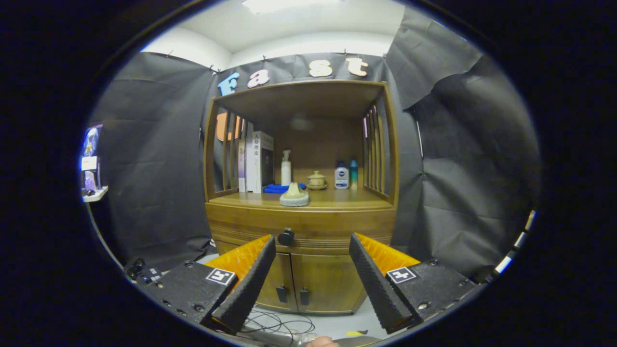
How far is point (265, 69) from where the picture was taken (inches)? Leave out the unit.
40
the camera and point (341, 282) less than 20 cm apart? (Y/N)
N
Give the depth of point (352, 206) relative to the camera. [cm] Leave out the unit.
38
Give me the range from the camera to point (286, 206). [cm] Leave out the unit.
39
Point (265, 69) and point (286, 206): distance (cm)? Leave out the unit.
139
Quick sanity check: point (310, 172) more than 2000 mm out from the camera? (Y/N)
N
